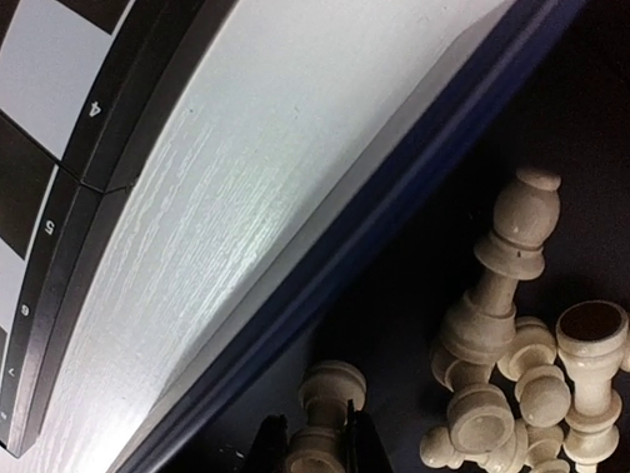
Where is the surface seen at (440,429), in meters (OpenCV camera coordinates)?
(0.032, 0.050, 0.101)

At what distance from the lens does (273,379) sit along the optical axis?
0.113 metres

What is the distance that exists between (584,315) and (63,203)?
0.413 ft

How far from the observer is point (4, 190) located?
9.3cm

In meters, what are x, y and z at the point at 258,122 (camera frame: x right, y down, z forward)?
(-0.013, -0.025, 0.093)

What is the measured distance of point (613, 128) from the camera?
7.8 cm

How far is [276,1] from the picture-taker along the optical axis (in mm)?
83

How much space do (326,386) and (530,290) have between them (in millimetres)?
53

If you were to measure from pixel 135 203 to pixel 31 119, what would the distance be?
0.113 ft

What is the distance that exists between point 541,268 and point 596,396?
42 millimetres

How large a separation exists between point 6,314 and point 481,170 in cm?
13.7

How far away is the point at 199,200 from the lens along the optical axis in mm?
101

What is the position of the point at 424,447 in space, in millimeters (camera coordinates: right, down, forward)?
(28, 55, 101)

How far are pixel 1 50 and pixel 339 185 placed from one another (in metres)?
0.091

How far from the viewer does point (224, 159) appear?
97 millimetres

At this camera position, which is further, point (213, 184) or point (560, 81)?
point (213, 184)

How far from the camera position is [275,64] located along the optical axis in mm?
88

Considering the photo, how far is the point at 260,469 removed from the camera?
0.071 m

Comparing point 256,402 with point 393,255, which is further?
point 256,402

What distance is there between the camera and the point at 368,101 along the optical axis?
88 mm
